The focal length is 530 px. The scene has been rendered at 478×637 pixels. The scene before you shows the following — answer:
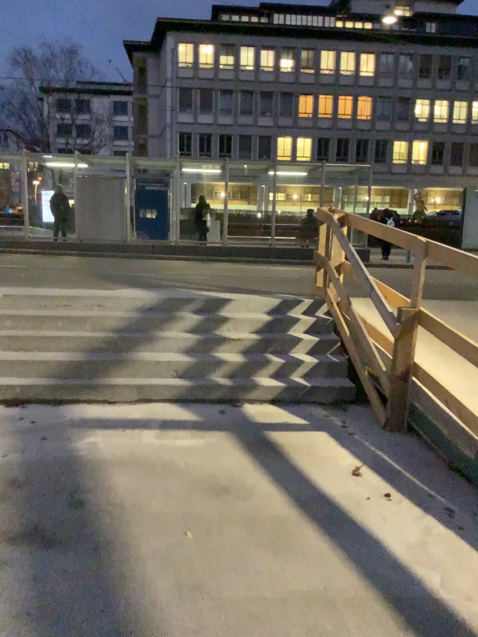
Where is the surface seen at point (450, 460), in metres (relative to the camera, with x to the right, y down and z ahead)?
(1.44, 1.01, 3.58)

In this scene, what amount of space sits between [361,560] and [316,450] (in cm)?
136

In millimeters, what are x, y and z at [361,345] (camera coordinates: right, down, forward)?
(1140, 319, 4887)

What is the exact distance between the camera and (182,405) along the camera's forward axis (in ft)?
15.5

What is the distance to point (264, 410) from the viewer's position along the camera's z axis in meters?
4.68

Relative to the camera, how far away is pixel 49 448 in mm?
3688

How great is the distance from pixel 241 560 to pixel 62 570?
803mm

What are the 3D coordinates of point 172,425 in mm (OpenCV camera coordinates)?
(-532, 916, 4234)

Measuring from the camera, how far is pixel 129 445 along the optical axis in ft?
12.4

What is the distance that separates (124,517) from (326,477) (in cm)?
131

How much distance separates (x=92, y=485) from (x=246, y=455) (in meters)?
1.08

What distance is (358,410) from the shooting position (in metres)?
4.74

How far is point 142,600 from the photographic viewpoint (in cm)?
214

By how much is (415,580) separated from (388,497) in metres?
0.79

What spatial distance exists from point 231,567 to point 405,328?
7.65 ft

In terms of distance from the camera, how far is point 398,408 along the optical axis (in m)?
4.17

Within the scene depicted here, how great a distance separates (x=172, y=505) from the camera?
9.65 ft

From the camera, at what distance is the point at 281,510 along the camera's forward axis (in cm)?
294
